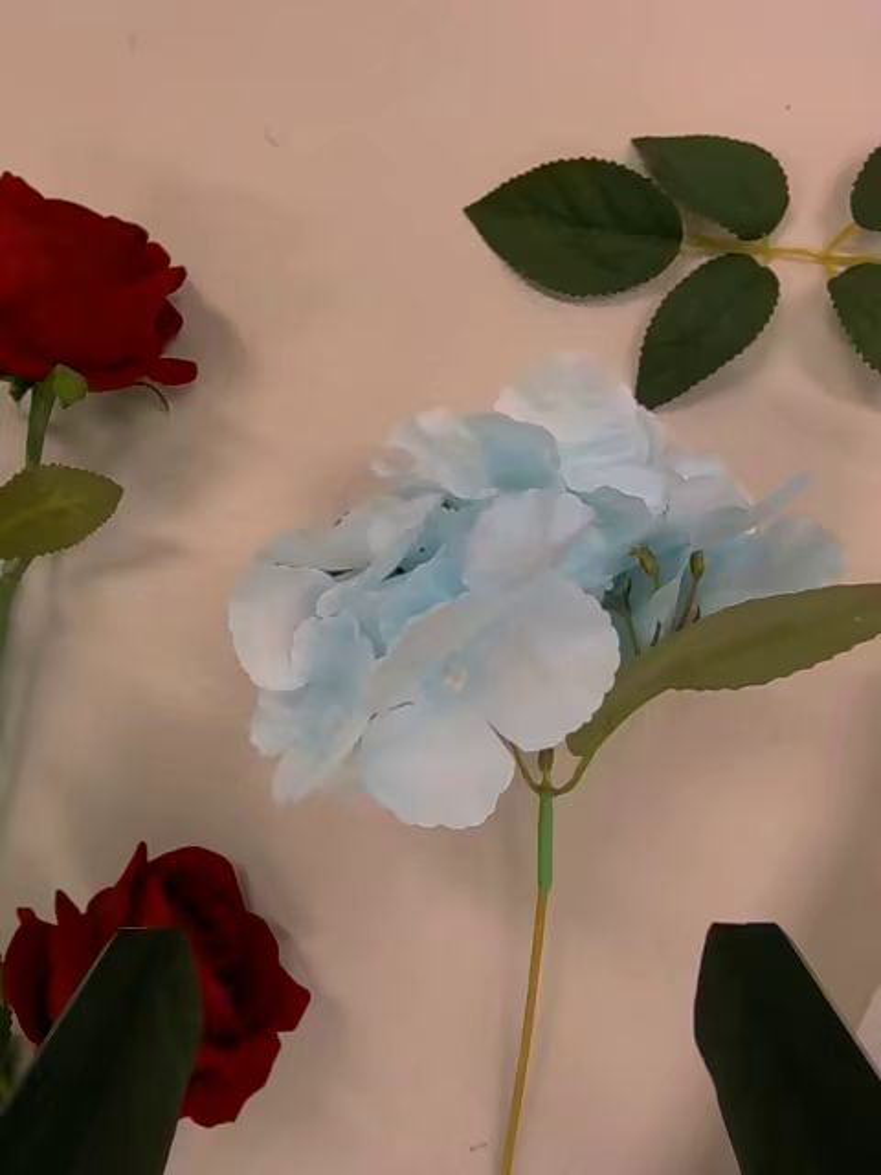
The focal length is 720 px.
If you faced the camera, which of your ears, left or right, would be farther from the red rose at (101, 300)?
Answer: left
The red rose at (101, 300) lands on which side, left or right, if the image is flipped top-to-bottom?
Answer: left
